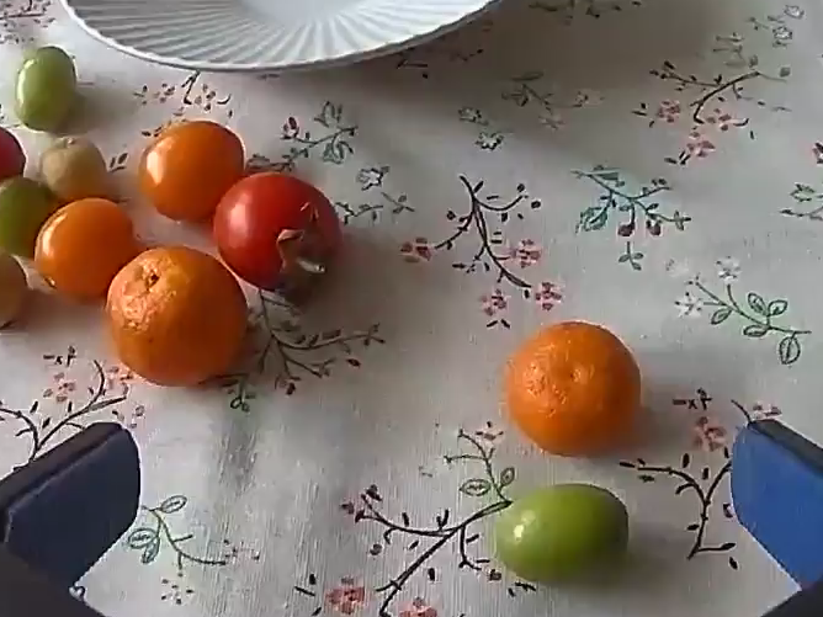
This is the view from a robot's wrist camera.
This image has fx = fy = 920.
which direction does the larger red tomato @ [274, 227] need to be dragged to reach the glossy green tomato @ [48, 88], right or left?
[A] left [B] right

A

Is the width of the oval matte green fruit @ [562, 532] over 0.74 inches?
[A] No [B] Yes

B

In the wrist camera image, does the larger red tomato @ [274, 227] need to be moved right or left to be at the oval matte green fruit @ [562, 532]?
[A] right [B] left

A

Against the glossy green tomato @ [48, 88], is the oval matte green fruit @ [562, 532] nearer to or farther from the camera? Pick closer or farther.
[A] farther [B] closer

B

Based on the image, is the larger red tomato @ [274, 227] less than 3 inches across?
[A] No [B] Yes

B

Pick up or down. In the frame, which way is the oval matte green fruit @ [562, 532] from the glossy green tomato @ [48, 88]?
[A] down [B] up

A

